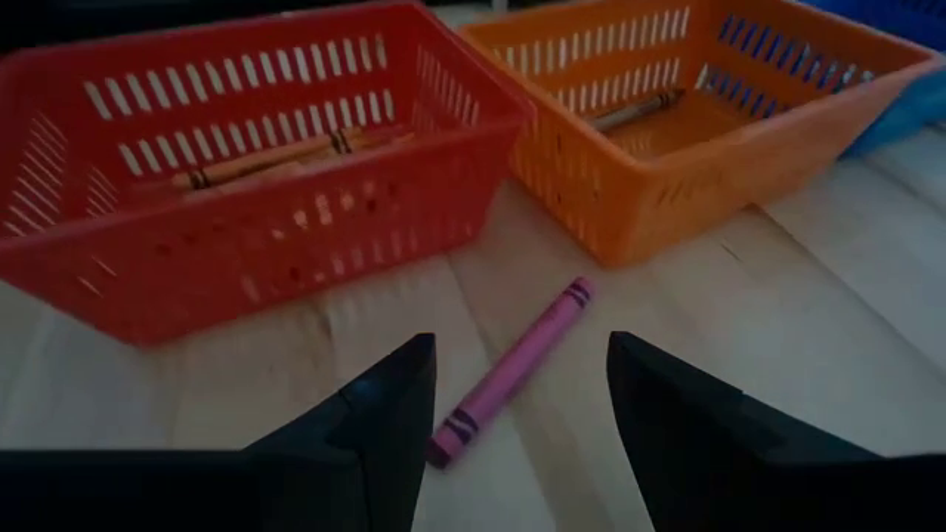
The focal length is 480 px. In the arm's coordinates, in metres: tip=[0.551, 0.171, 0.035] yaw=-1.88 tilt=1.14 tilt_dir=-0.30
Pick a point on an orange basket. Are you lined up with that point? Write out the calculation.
Orange basket: pixel (790, 74)
Where the gripper would land if lowered straight down: (515, 429)
Offset right in the image ≈ 0.134 m
Offset up in the image ≈ 0.157 m
Image right, in the arm's axes = (cos(yaw), sin(yaw)) = (cos(-1.88), sin(-1.88)) = (-0.304, -0.953)
Image up, in the arm's axes = (-sin(yaw), cos(yaw)) = (0.953, -0.304)
Move = offset right * image right + offset up * image up = 0.134 * (-0.304, -0.953) + 0.157 * (0.953, -0.304) = (0.109, -0.175) m
New position = tip + move = (0.551, 0.171) + (0.109, -0.175) = (0.660, -0.004) m
Distance to move = sqrt(0.109^2 + (-0.175)^2) = 0.206 m
Lined up (within 0.02 m)? 0.206 >= 0.02, so no
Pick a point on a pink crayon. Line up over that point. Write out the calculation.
Pink crayon: pixel (488, 398)
Where the gripper would land if lowered straight down: (515, 429)
Offset right in the image ≈ -0.008 m
Offset up in the image ≈ 0.008 m
Image right, in the arm's axes = (cos(yaw), sin(yaw)) = (cos(-1.88), sin(-1.88)) = (-0.304, -0.953)
Image up, in the arm's axes = (-sin(yaw), cos(yaw)) = (0.953, -0.304)
Move = offset right * image right + offset up * image up = -0.008 * (-0.304, -0.953) + 0.008 * (0.953, -0.304) = (0.010, 0.005) m
New position = tip + move = (0.551, 0.171) + (0.010, 0.005) = (0.561, 0.176) m
Distance to move = sqrt(0.010^2 + 0.005^2) = 0.011 m
Lined up before moving (within 0.02 m)? 0.011 < 0.02, so yes
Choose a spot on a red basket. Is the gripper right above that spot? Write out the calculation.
Red basket: pixel (136, 108)
Where the gripper would land if lowered straight down: (515, 429)
Offset right in the image ≈ -0.146 m
Offset up in the image ≈ 0.112 m
Image right, in the arm's axes = (cos(yaw), sin(yaw)) = (cos(-1.88), sin(-1.88)) = (-0.304, -0.953)
Image up, in the arm's axes = (-sin(yaw), cos(yaw)) = (0.953, -0.304)
Move = offset right * image right + offset up * image up = -0.146 * (-0.304, -0.953) + 0.112 * (0.953, -0.304) = (0.151, 0.105) m
New position = tip + move = (0.551, 0.171) + (0.151, 0.105) = (0.702, 0.276) m
Distance to move = sqrt(0.151^2 + 0.105^2) = 0.184 m
Lined up (within 0.02 m)? 0.184 >= 0.02, so no
